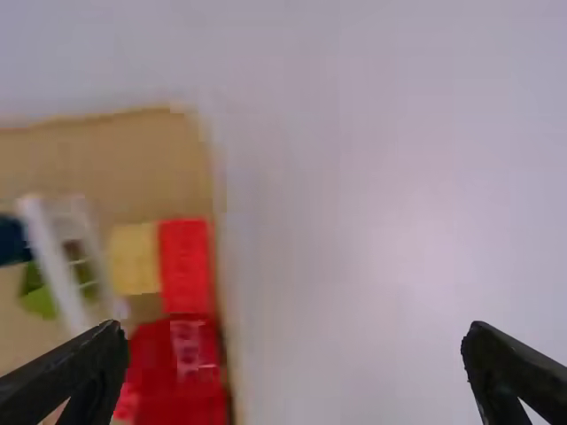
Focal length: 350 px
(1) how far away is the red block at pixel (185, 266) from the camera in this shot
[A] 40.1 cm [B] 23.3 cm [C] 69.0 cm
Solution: B
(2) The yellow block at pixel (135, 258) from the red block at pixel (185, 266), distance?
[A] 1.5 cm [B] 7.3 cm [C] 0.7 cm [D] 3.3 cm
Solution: D
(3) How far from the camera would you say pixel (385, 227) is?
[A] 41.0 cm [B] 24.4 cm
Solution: B
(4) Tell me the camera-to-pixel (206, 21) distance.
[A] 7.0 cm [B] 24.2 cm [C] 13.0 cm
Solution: B
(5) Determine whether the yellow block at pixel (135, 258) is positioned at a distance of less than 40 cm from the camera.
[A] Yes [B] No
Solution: A
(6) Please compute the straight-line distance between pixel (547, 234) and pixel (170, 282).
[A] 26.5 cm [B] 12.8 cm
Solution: A
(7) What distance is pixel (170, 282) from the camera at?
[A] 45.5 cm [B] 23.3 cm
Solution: B
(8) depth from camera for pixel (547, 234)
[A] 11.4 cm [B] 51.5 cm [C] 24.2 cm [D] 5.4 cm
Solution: C
